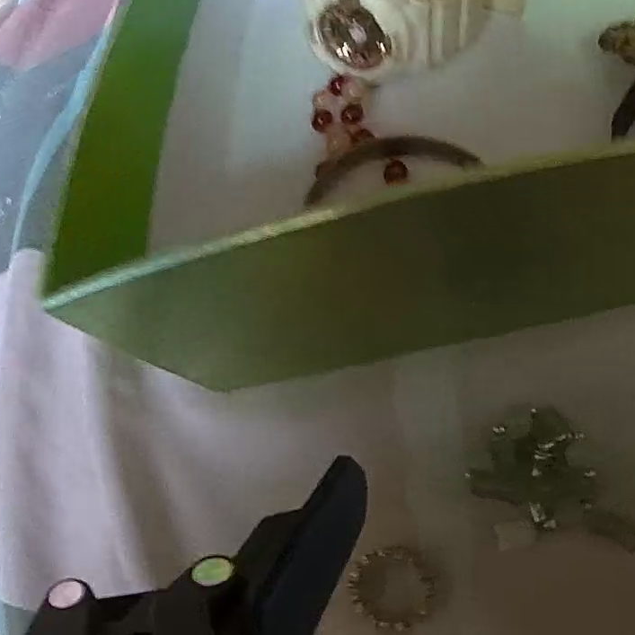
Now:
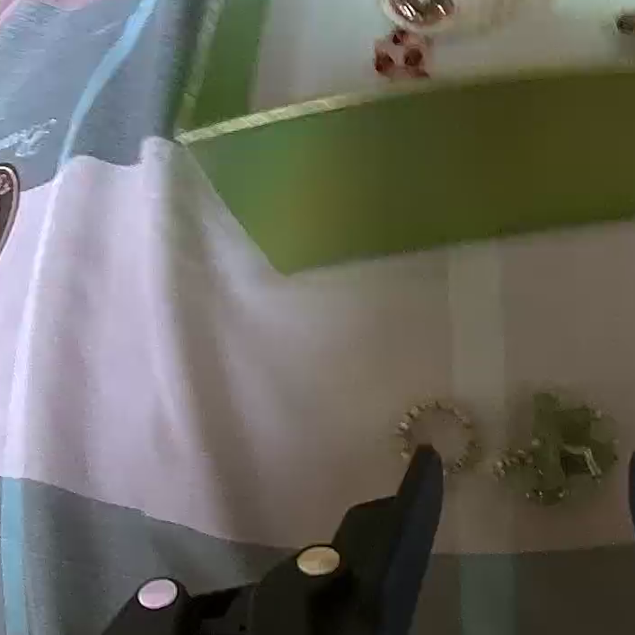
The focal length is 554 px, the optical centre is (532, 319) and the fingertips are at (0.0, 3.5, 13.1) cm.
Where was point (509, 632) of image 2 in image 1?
out of view
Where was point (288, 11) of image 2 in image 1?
[218, 61]
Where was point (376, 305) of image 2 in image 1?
[322, 434]
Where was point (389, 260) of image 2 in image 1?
[342, 373]
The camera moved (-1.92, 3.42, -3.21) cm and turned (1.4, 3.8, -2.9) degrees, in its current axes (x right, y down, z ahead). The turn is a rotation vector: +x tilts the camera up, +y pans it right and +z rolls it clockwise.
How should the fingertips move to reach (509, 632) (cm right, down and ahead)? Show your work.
Match in image 1: out of view, so can't triangulate
Depth ≈ 13.2 cm
Right of the camera ≈ -0.6 cm
Down from the camera ≈ 8.5 cm
Offset = (right, down, depth) - fingertips = (-0.6, 8.5, 13.2) - (0.0, 3.5, 13.1) = (-0.6, 5.0, 0.1) cm
Would the fingertips close on that exact spot? no
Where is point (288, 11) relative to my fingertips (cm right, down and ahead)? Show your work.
Match in image 1: (218, 61)
Lens distortion: too large to triangulate
Depth ≈ 18.6 cm
Right of the camera ≈ -10.0 cm
Down from the camera ≈ -12.7 cm
Offset = (right, down, depth) - fingertips = (-10.0, -12.7, 18.6) - (0.0, 3.5, 13.1) = (-10.0, -16.2, 5.5) cm
Would the fingertips close on that exact spot? no
